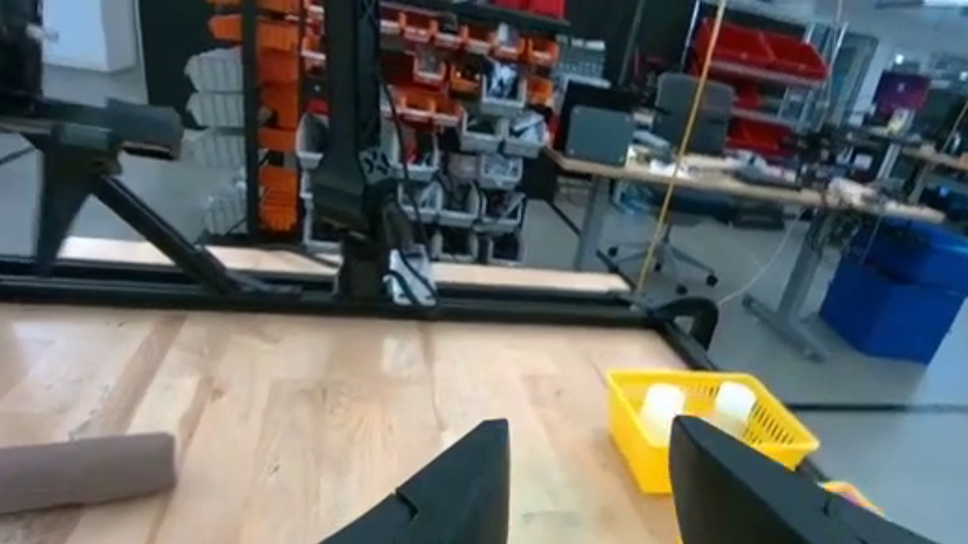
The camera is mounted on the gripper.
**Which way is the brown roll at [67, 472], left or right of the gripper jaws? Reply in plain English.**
The brown roll at [67, 472] is positioned to the gripper's left.

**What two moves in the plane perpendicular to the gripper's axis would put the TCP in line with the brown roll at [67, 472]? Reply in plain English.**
To center the brown roll at [67, 472] on the tool axis, the gripper moves 0.293 m to the left and 0.150 m down.

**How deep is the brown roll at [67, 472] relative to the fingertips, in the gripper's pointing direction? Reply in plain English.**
Depth-wise, along the approach, the brown roll at [67, 472] lies in front of the fingers by 0.218 m.

